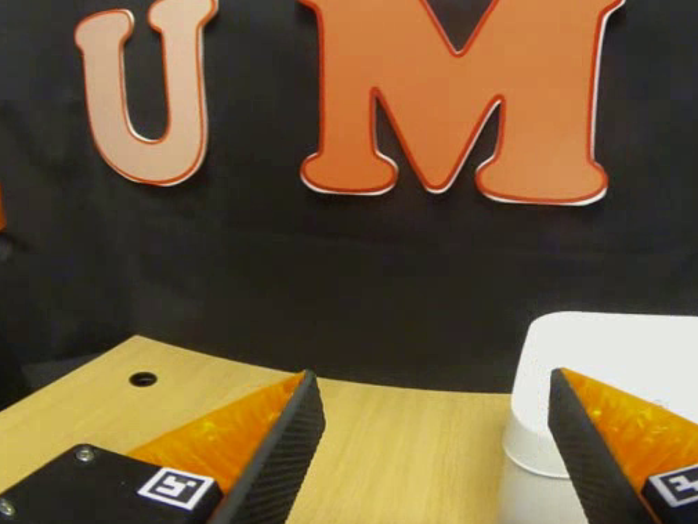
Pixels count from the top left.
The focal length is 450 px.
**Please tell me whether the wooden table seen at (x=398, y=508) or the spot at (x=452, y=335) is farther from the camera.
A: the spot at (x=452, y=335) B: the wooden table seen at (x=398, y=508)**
A: the spot at (x=452, y=335)

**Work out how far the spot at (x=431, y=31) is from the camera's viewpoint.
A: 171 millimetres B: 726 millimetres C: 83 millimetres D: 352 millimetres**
D: 352 millimetres

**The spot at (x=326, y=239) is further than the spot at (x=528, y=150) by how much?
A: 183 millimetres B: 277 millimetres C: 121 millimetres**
C: 121 millimetres

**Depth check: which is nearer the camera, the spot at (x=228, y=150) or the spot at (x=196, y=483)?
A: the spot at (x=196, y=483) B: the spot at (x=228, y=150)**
A: the spot at (x=196, y=483)

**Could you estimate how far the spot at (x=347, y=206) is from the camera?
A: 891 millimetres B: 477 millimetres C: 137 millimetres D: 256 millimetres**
B: 477 millimetres

